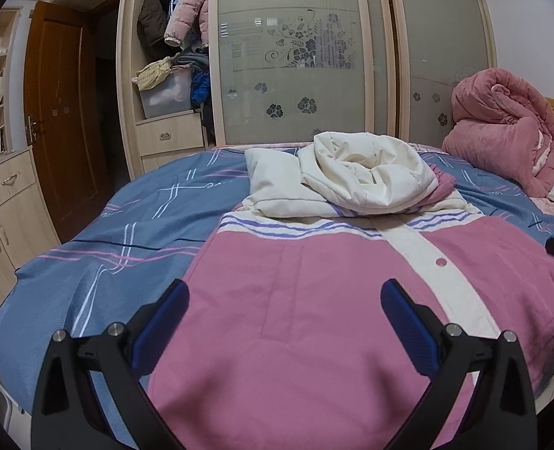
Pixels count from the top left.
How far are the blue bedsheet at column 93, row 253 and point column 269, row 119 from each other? about 101.8 centimeters
